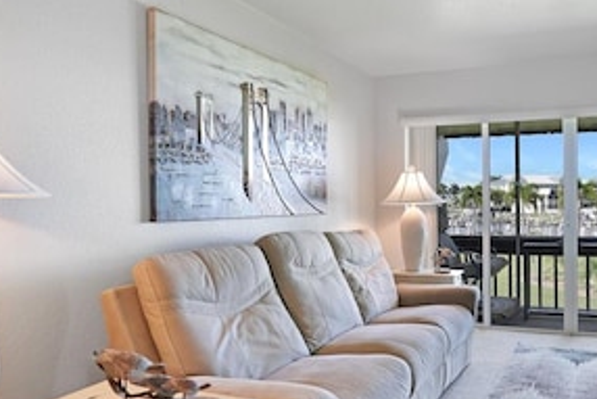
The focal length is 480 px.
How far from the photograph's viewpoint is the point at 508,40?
3262mm

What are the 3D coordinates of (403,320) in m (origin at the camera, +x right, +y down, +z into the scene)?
(0.65, 0.73, 2.78)

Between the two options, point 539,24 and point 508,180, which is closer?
point 539,24

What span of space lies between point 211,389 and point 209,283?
21.9 inches

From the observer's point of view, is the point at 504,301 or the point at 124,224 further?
the point at 504,301

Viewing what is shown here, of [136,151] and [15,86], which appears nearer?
[15,86]

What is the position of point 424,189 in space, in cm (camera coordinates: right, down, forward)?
(106, -8, 379)

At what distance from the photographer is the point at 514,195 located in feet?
13.2

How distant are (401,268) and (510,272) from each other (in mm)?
1102

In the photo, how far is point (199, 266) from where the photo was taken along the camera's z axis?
2241 mm

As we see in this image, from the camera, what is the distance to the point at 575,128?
11.8 feet

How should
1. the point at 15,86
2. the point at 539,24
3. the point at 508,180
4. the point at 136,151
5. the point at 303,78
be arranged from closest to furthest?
1. the point at 15,86
2. the point at 136,151
3. the point at 539,24
4. the point at 303,78
5. the point at 508,180

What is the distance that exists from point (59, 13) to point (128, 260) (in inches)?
39.4

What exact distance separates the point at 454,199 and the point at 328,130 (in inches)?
57.5

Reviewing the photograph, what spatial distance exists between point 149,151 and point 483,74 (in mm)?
2847

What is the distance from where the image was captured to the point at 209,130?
8.91 ft

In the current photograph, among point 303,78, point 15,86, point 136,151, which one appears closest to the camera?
point 15,86

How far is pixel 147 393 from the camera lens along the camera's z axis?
1.62 m

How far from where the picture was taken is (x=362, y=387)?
1.84 meters

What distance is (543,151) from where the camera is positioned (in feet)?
12.6

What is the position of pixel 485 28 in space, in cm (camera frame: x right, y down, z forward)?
(128, -117, 306)

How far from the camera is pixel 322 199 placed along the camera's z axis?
12.0 feet

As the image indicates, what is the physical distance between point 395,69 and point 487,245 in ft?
5.90
